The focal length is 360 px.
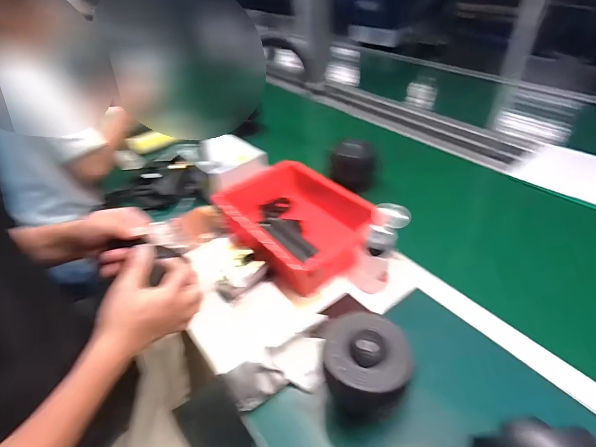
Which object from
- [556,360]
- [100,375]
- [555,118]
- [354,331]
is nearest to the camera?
[100,375]

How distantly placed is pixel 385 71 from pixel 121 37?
4.091 feet

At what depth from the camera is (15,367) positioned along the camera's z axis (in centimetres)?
40.0

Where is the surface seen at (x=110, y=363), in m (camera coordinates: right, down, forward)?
(-0.197, 0.148, 0.381)

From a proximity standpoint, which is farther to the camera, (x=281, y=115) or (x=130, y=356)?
(x=281, y=115)

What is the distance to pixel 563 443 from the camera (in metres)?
0.33

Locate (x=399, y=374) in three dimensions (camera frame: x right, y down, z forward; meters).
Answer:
(0.117, 0.173, 0.414)

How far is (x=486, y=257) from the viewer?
3.169 feet

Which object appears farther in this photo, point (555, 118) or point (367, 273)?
point (555, 118)

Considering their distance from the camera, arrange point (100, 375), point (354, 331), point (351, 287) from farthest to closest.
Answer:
1. point (351, 287)
2. point (354, 331)
3. point (100, 375)

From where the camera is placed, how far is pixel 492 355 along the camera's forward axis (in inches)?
20.72

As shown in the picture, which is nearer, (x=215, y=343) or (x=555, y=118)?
(x=215, y=343)

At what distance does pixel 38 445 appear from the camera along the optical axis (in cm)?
32.7

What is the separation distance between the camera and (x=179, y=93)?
1878 mm

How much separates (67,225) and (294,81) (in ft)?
3.71

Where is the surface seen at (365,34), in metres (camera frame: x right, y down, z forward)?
(0.329, -0.922, 1.770)

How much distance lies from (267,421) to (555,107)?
1.35 meters

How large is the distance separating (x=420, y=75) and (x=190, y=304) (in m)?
1.72

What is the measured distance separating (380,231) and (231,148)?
408 mm

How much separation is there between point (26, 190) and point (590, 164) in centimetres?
136.5

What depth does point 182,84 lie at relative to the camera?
1.87m

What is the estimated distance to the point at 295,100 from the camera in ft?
4.79

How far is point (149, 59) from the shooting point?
1.71m
